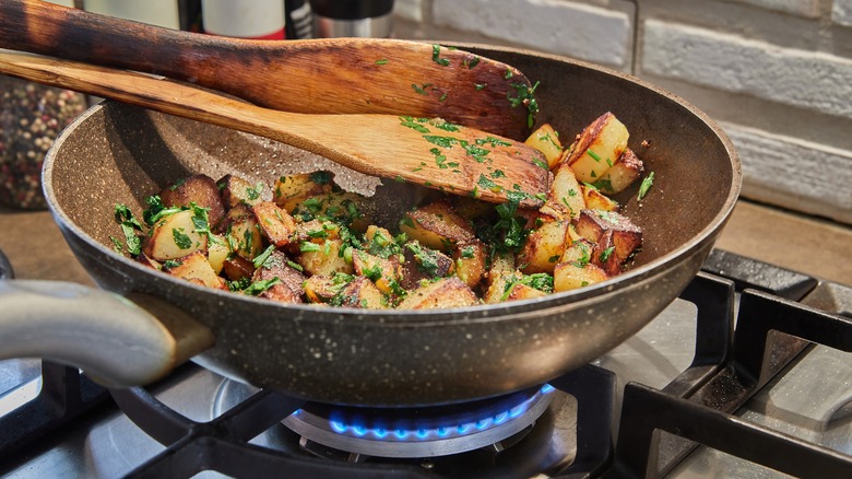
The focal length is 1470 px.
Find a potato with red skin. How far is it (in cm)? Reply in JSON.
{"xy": [196, 196], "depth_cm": 67.8}
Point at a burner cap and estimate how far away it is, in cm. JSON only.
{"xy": [419, 424], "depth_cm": 59.2}
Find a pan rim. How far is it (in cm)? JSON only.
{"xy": [436, 315], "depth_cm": 49.9}
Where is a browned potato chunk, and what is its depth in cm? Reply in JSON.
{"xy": [439, 295], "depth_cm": 59.9}
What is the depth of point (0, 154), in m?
0.901
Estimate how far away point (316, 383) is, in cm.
52.5
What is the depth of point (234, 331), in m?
0.513
